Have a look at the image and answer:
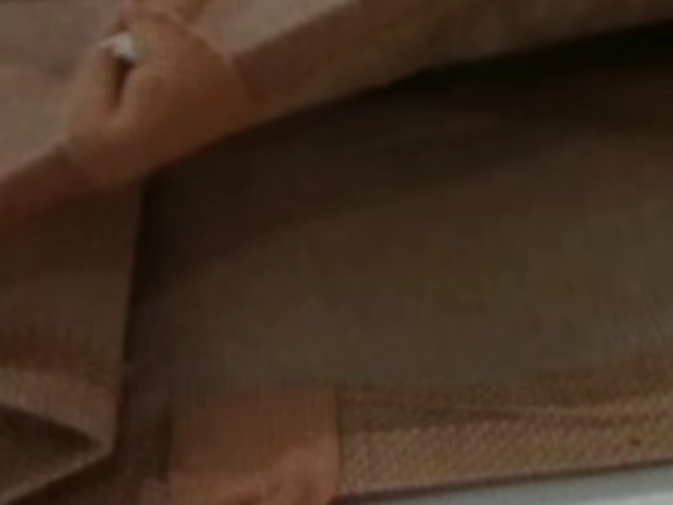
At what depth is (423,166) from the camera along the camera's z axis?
0.376 meters

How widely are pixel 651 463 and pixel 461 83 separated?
15.2cm

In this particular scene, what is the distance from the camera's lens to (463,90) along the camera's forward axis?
0.406 meters

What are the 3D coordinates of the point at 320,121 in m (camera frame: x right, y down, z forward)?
(-0.005, -0.039, 0.397)

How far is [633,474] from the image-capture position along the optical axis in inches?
11.54

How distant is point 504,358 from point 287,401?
0.168ft

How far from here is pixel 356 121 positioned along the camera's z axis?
396 mm

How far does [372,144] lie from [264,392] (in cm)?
10.2

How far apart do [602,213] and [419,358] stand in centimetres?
7.2

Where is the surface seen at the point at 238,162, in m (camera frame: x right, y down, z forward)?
(-0.028, -0.026, 0.384)

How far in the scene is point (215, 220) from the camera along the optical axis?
0.363m

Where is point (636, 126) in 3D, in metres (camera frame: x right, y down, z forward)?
(0.085, -0.036, 0.385)

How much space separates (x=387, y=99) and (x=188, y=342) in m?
0.116

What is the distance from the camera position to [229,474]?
0.961 feet

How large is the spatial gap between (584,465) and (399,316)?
0.200 feet

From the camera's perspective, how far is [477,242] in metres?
0.349

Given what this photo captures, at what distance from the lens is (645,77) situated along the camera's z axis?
1.328 ft

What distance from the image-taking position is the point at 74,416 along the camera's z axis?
0.285m
